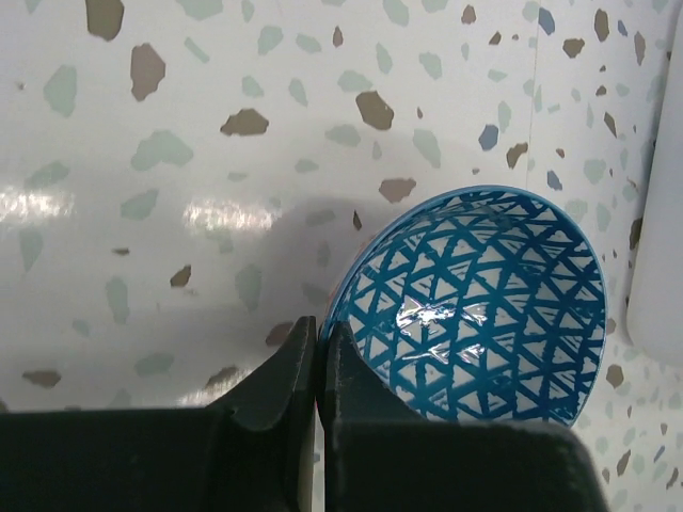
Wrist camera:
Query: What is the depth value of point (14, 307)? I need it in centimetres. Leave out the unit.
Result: 14.1
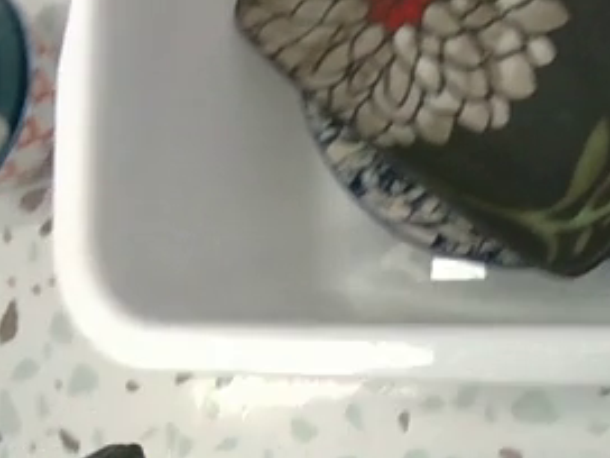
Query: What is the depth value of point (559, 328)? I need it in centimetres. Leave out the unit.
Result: 21.1
